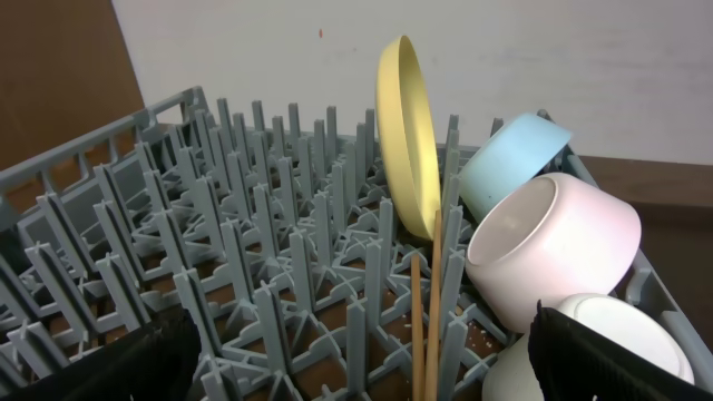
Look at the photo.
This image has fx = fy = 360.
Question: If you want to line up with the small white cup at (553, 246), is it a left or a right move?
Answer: Right

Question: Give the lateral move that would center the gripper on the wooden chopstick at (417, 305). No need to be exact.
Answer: Right 41 mm

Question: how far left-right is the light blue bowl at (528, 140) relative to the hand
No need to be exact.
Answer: Right 143 mm

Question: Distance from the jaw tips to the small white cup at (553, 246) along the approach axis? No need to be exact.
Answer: 106 mm

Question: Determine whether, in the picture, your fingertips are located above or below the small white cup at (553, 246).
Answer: Below

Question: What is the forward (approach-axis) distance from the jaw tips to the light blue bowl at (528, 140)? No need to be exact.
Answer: 226 mm

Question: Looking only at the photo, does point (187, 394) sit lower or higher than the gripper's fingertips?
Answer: Lower

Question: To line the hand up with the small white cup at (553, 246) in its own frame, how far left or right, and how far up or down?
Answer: Right 113 mm, down 43 mm

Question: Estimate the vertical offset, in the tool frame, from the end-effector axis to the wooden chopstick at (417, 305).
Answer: Down 107 mm

